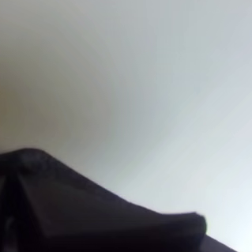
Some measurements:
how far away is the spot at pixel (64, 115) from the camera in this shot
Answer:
59.3 centimeters
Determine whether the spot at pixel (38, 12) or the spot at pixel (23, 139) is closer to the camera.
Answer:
the spot at pixel (38, 12)
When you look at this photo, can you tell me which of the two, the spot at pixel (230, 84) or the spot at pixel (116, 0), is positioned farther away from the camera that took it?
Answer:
the spot at pixel (230, 84)
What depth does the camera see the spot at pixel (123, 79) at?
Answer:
60.1 centimeters
